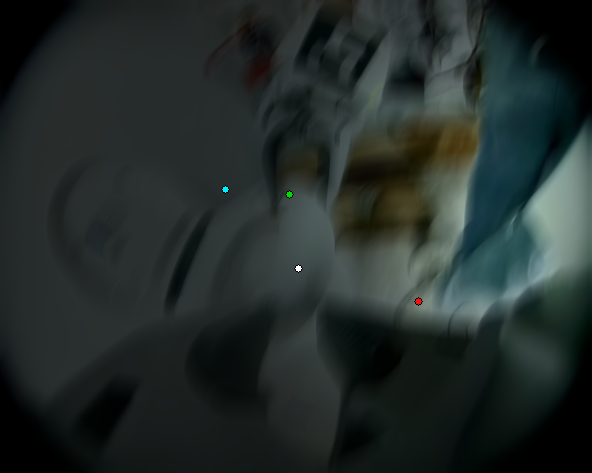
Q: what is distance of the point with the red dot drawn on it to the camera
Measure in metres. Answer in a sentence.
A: That's 0.419 m.
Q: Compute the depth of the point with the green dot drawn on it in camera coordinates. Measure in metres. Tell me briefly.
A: 0.169 m, roughly.
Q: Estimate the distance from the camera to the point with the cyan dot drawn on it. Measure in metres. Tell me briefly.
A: Looks like 0.734 m.
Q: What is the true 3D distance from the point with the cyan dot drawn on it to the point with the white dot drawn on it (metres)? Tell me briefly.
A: Just about 0.800 m.
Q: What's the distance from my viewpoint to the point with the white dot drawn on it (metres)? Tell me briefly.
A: Roughly 0.109 m from the viewpoint.
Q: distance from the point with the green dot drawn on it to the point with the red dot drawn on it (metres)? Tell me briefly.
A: Estimated: 0.637 m.
